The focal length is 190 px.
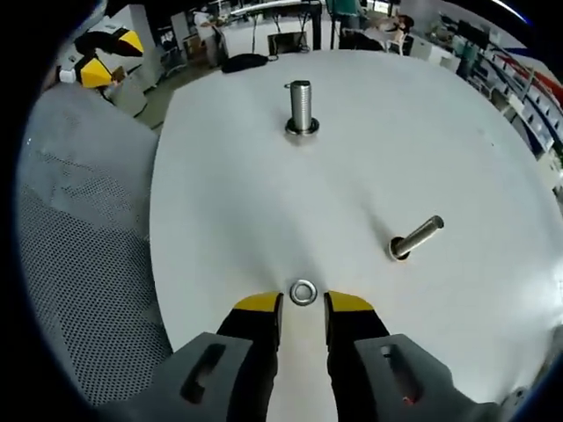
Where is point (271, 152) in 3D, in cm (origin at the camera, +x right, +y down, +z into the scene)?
(-2.5, -6.0, 18.4)

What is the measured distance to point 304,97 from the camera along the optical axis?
0.14 meters

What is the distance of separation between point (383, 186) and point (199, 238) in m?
0.17

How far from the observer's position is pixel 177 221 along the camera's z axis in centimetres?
15.3

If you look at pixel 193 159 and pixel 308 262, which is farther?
pixel 193 159

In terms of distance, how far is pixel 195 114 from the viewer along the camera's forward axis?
0.791ft

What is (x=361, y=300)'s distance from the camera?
0.09 meters

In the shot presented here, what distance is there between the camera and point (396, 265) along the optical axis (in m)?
0.13

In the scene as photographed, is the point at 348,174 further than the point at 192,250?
Yes

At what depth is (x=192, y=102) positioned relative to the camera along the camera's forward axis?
0.27 meters

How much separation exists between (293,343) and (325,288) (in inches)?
1.83

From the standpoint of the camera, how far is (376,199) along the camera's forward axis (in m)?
0.15

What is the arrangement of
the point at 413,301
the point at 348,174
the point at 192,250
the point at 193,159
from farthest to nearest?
the point at 193,159, the point at 348,174, the point at 192,250, the point at 413,301

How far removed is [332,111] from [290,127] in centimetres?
8.2

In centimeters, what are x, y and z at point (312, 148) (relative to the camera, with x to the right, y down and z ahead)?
(1.8, -6.5, 18.5)

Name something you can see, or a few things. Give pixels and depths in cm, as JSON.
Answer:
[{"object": "thinner stud", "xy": [415, 237], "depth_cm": 10.0}, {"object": "thick stud", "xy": [301, 109], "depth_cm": 15.5}, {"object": "white table", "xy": [246, 201], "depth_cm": 15.9}, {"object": "washer", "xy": [303, 292], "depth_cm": 12.3}]

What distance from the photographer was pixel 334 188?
0.528ft

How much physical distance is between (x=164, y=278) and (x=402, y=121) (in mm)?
334
